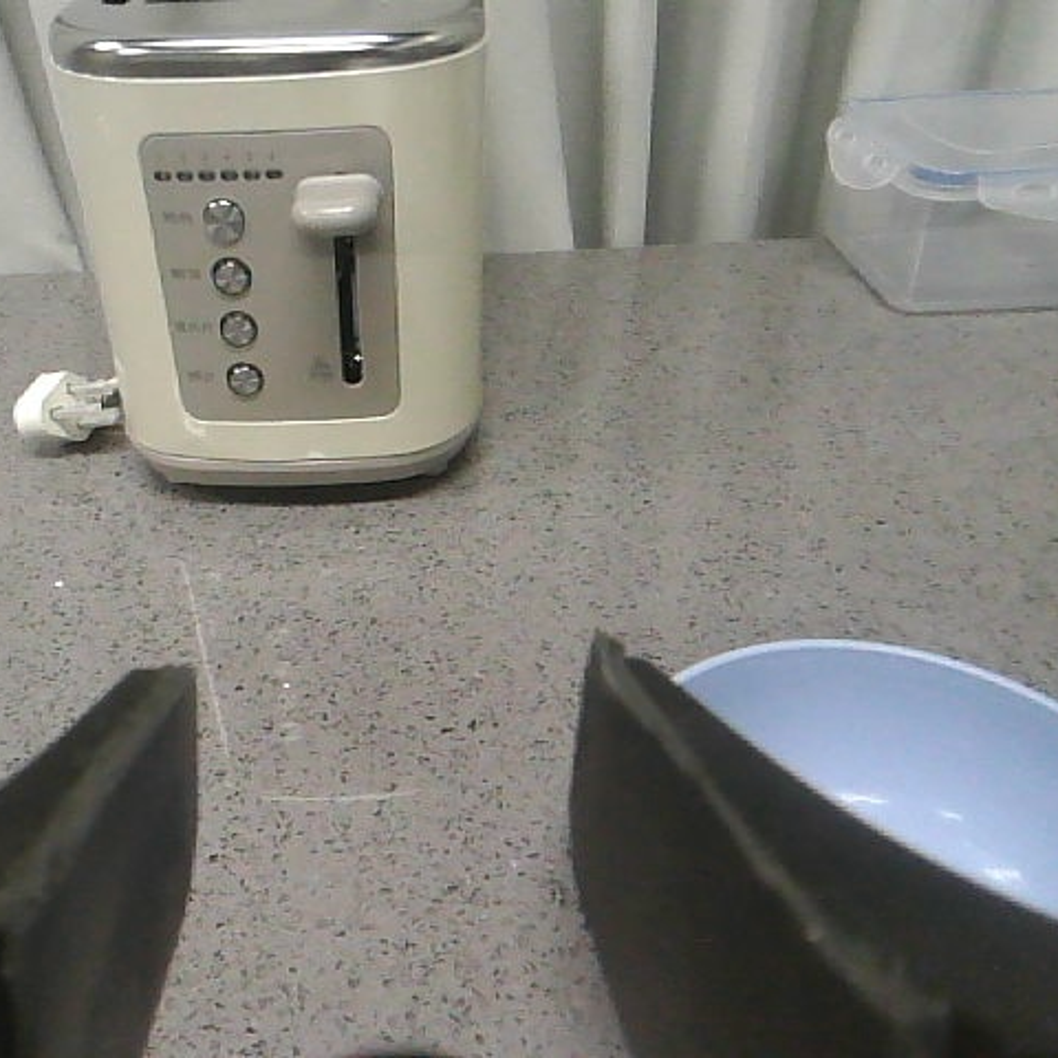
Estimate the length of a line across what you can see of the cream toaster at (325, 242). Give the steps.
Actual span ≈ 14.0 cm
Edge pixels: (87, 242), (479, 242)
Span in pixels = 479 - 87 = 392 px
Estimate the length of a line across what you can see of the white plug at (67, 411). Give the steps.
Actual span ≈ 2.9 cm
Edge pixels: (67, 373), (67, 439)
Span in pixels = 439 - 373 = 66 px
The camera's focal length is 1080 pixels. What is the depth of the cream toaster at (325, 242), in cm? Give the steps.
Distance from the camera = focal length × actual span / span in pixels = 1080 × 14.0 / 392 = 38.6 cm
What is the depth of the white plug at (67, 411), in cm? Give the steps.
Distance from the camera = focal length × actual span / span in pixels = 1080 × 2.9 / 66 = 47.5 cm
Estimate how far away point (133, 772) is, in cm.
9.3
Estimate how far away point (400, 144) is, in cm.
35.2
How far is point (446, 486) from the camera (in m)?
0.448
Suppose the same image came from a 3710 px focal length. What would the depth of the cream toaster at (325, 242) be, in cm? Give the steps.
Distance from the camera = focal length × actual span / span in pixels = 3710 × 14.0 / 392 = 132.5 cm
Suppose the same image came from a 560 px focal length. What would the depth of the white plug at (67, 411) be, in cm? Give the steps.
Distance from the camera = focal length × actual span / span in pixels = 560 × 2.9 / 66 = 24.6 cm
